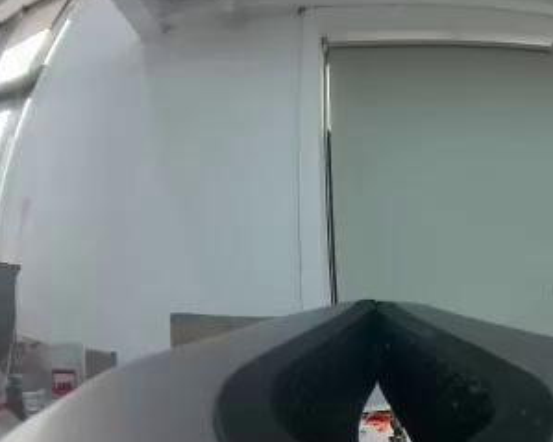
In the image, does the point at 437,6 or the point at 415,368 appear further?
the point at 437,6

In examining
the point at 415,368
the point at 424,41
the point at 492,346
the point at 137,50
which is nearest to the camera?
the point at 492,346

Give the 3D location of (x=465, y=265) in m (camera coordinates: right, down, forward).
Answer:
(0.912, 0.262, 1.188)

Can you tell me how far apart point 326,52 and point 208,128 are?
2.884ft

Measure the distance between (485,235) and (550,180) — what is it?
562 mm

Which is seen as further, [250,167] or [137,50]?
[137,50]

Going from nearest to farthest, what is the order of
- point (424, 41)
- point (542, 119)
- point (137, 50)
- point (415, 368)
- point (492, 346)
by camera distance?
point (492, 346), point (415, 368), point (542, 119), point (424, 41), point (137, 50)

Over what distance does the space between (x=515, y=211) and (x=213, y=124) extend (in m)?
1.71

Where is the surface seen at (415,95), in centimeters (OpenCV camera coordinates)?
(78.3, -73.6, 137.3)

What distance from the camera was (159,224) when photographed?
1.47 metres

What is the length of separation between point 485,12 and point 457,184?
49.52 inches

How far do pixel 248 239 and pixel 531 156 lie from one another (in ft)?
5.31

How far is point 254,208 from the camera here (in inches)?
52.63

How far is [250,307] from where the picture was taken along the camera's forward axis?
1266mm

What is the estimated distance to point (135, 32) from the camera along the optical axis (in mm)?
1714

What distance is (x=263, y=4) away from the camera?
4.846ft

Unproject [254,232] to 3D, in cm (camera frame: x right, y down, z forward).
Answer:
(-10.0, 5.0, 131.9)

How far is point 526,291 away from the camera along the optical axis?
106.3 cm

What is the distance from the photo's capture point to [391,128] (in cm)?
139.1

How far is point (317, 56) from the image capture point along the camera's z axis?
1380mm

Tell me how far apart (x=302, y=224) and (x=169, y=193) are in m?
0.72

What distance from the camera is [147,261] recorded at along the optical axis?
1458 mm
